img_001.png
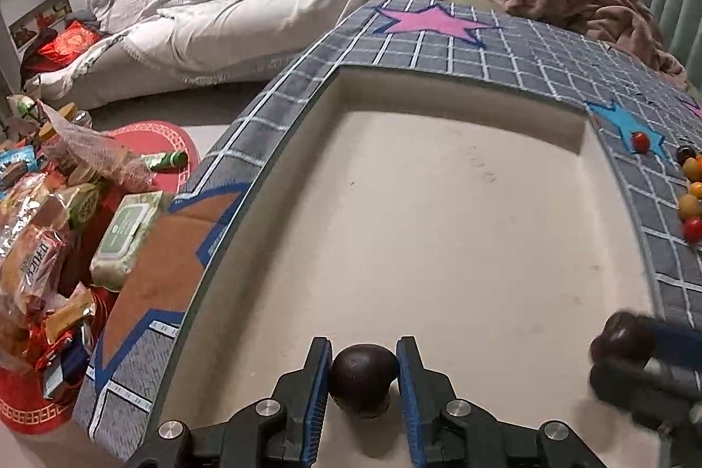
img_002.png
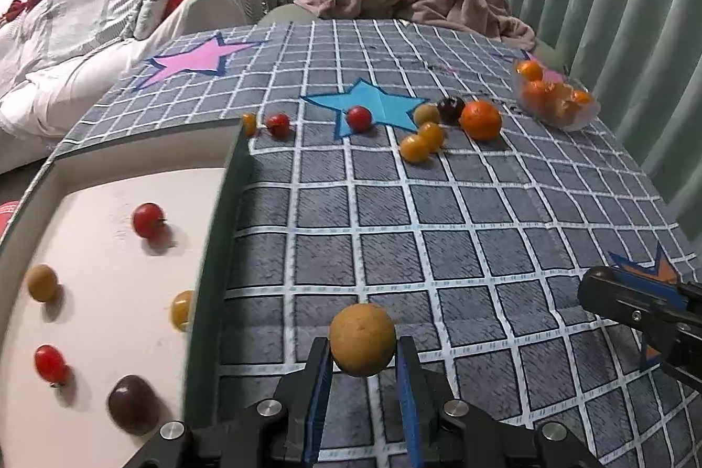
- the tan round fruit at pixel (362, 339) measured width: 2.4 centimeters.
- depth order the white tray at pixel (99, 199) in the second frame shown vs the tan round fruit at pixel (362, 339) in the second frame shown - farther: The white tray.
